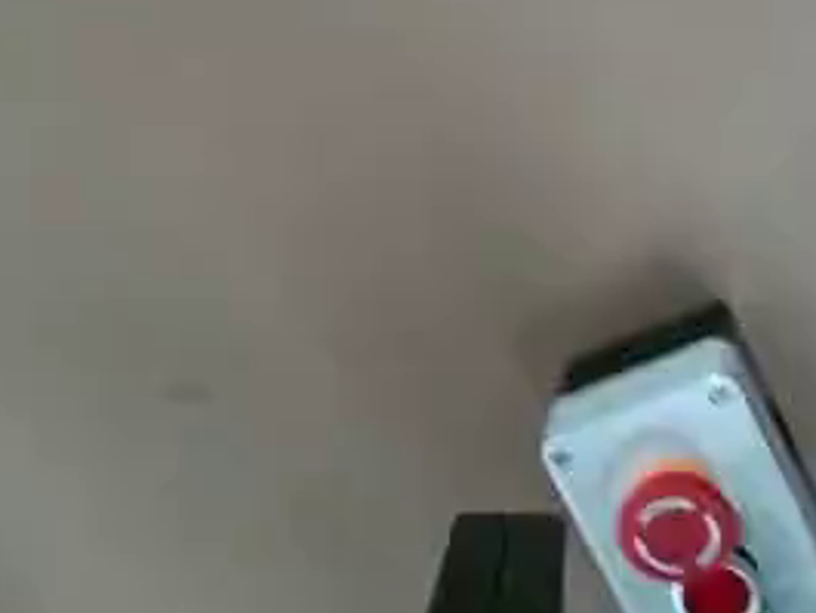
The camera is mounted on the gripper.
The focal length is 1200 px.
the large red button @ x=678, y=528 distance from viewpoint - 38 centimeters
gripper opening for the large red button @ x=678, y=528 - 4 centimeters
